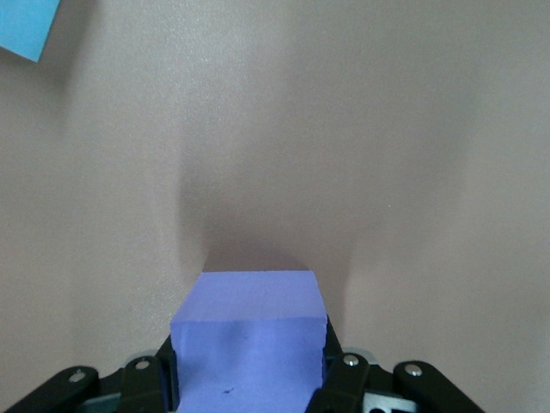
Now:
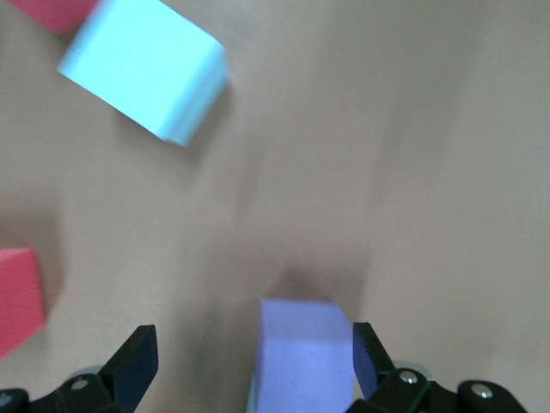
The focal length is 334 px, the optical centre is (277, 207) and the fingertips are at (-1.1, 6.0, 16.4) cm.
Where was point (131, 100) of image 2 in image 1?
out of view
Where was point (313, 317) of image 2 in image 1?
[267, 288]
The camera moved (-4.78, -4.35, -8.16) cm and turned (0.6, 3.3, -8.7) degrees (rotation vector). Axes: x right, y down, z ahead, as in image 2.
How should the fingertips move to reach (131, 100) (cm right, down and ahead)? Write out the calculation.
In image 1: out of view, so can't triangulate
Depth by eye ≈ 17.3 cm
Right of the camera = (x − centre x) × depth ÷ focal length = (131 − 277) × 17.3 ÷ 334 = -7.6 cm
Down from the camera = (y − centre y) × depth ÷ focal length = (100 − 207) × 17.3 ÷ 334 = -5.5 cm
Offset = (right, down, depth) − fingertips = (-7.6, -5.5, 17.3) − (-1.1, 6.0, 16.4) = (-6.5, -11.5, 0.9) cm
Between the fingers? no
